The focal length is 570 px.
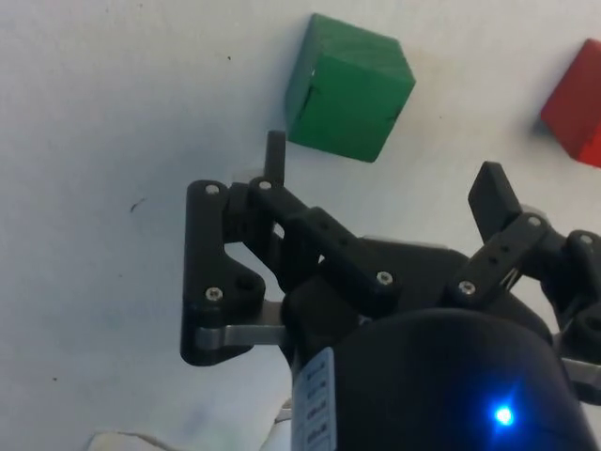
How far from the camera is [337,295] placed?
0.475ft

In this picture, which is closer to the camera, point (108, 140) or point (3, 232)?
point (108, 140)

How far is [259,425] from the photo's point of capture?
1.832ft

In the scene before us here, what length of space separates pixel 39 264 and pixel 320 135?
0.23 meters

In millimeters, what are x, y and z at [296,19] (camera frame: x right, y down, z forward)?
(-3, -112, 297)

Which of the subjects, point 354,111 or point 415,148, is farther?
point 415,148

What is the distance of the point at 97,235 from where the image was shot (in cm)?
38.7

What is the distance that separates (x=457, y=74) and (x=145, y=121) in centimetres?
18.0

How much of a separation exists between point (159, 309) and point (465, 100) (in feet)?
0.88

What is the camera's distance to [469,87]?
32.8 centimetres

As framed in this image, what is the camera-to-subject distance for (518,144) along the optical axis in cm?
35.5

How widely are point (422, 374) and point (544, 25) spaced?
0.858 ft

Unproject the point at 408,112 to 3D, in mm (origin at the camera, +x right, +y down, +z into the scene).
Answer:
(62, -72, 336)

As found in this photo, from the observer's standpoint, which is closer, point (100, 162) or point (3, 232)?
point (100, 162)

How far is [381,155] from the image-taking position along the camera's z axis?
35.5 centimetres

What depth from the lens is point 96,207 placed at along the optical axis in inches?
14.62

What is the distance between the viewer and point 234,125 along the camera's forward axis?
1.102 feet

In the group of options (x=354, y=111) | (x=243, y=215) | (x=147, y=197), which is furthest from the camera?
(x=147, y=197)

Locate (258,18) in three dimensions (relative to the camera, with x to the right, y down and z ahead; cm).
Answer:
(-2.2, -11.2, 29.5)

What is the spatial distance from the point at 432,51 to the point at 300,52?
0.235 ft

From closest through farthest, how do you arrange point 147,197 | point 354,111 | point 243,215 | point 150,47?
point 243,215
point 354,111
point 150,47
point 147,197

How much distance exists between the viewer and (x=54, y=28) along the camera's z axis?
0.967ft

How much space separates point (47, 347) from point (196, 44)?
290 mm
